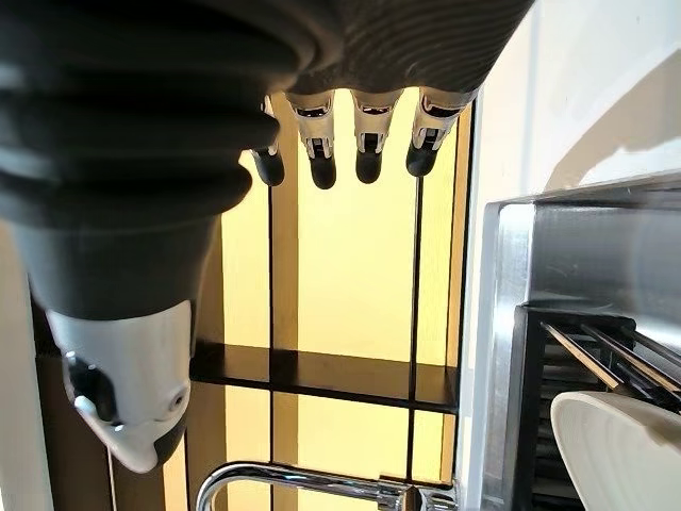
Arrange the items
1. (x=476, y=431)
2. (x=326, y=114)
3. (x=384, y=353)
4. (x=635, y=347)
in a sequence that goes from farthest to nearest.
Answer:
(x=384, y=353) → (x=476, y=431) → (x=635, y=347) → (x=326, y=114)

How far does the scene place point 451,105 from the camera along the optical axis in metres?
0.101

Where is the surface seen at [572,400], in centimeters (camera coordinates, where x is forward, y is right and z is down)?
(16.5, 12.1, 6.3)

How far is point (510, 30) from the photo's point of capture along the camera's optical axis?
2.81 inches

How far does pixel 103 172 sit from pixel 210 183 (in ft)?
0.053

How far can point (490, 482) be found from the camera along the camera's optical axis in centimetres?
40.9

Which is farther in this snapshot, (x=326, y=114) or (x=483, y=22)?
(x=326, y=114)

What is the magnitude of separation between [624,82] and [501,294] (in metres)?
0.277

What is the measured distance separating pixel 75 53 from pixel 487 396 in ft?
1.576

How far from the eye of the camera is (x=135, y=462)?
7.7cm

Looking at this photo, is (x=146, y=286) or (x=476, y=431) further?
(x=476, y=431)

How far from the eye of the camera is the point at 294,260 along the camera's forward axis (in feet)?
2.475

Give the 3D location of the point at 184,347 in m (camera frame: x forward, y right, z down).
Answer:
(0.073, -0.030, 0.016)

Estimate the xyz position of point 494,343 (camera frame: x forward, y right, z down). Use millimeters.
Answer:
(421, 212, 89)

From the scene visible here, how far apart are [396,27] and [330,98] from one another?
0.062 metres

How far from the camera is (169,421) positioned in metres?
0.077

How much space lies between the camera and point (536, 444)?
360mm

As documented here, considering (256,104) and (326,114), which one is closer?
(256,104)

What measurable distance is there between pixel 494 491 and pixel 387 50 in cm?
48.5

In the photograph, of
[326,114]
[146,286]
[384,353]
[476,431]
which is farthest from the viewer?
[384,353]

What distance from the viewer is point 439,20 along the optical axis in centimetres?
6.7

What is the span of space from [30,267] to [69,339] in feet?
0.047

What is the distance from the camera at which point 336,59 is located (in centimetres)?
7.2
